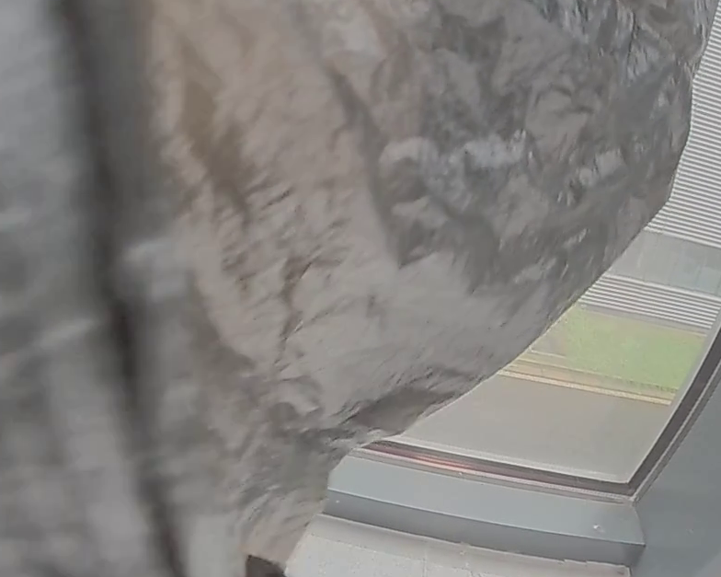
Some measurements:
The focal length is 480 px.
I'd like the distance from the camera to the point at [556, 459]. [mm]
602
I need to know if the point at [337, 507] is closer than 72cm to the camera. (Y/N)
Y
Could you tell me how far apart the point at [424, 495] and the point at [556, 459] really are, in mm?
183
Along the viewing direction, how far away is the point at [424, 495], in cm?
55.3
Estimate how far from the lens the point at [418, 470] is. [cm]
58.0
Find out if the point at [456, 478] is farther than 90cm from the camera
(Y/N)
N
